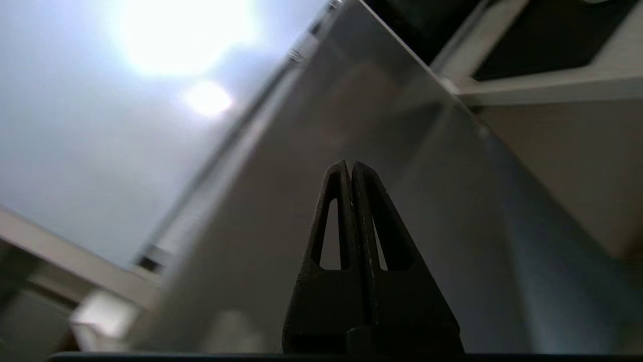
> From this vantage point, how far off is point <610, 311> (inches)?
Roughly 32.1 inches.
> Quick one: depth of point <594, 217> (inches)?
Around 33.3 inches.
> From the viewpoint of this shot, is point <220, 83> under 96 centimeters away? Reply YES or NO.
YES
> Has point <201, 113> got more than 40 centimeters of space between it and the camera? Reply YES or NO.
YES
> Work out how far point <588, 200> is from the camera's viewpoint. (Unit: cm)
Roughly 83.4 centimeters from the viewpoint.
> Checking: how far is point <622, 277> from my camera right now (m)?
That's 0.805 meters.
